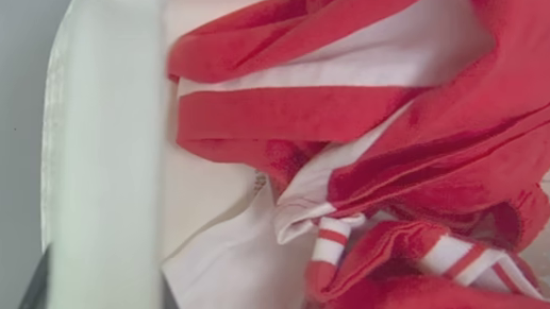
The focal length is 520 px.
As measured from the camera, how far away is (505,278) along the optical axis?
234mm

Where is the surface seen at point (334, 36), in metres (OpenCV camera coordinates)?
(0.020, -0.043, 0.215)

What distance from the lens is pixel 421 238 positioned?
0.751 feet

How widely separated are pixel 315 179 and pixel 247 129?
3.4 centimetres

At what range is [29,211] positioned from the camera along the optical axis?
0.400 meters

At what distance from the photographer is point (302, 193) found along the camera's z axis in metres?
0.222

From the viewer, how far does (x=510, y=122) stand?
8.90 inches

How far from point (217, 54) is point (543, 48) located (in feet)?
0.371

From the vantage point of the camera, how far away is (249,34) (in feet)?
0.760

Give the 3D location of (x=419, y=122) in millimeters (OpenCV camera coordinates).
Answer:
(48, -10, 207)

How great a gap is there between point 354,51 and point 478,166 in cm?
6.3

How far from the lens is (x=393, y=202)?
0.233 meters

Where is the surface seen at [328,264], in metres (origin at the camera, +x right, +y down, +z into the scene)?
(0.020, 0.044, 0.220)

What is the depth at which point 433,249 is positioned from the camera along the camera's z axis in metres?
0.229

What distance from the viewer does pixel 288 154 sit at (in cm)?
23.3
